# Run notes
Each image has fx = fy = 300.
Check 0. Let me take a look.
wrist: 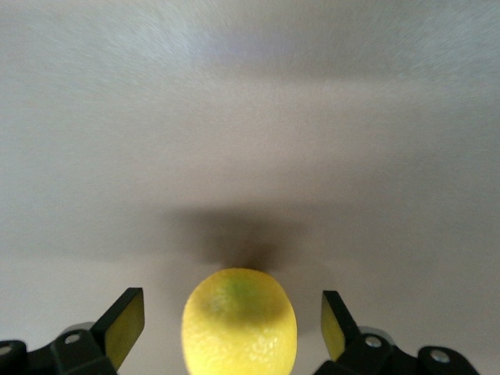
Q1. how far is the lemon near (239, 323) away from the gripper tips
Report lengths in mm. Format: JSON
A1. {"answer_mm": 27}

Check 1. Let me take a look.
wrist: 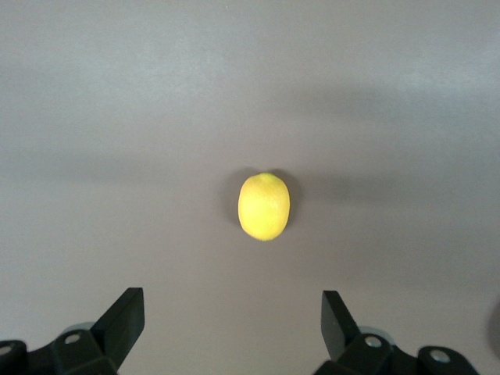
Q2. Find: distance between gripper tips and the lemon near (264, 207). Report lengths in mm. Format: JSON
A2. {"answer_mm": 185}

